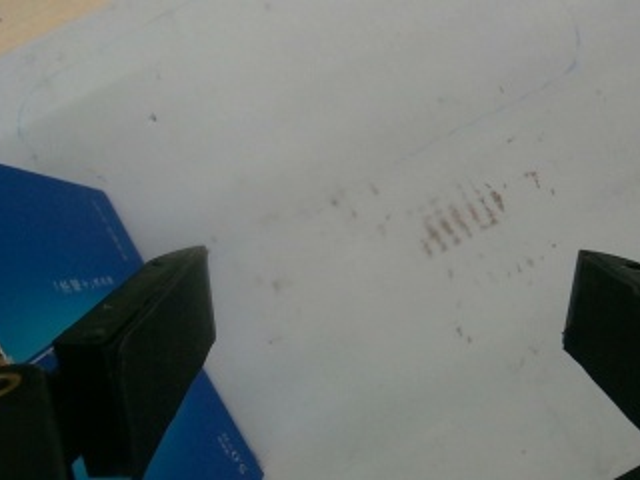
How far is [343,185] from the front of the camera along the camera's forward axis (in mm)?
329

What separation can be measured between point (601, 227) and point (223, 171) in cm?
29.4

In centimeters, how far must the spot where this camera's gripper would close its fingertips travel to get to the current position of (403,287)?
22.2

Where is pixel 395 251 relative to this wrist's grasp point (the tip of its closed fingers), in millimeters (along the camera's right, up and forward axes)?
(41, -1, 215)

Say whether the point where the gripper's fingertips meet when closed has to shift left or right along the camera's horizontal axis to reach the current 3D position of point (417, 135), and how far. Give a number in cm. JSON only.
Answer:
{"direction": "right", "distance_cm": 5.8}

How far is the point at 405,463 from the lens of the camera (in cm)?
33.0

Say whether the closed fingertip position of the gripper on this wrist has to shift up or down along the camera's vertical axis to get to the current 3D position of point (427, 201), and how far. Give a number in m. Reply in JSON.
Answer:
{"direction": "up", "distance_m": 0.037}

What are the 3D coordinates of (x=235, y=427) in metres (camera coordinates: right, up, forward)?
(-0.063, -0.140, 0.329)

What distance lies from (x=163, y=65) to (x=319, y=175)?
143 mm

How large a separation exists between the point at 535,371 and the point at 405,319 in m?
0.11

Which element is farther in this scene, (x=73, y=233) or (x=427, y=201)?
(x=427, y=201)

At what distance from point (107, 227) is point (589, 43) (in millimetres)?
384

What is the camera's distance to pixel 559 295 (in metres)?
0.33

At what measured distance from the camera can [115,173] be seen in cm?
33.3

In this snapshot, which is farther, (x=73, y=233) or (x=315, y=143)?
(x=315, y=143)

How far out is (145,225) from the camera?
333 mm

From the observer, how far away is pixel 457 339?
0.33 m

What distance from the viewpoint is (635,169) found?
32.3cm

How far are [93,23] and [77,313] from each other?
0.23 metres

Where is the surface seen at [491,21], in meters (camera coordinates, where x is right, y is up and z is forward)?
(0.132, 0.169, 0.326)

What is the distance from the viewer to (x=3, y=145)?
1.100ft

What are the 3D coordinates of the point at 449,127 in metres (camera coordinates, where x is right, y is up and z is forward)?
(0.099, 0.086, 0.327)

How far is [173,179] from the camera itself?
1.089 feet

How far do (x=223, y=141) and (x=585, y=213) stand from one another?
0.28 meters
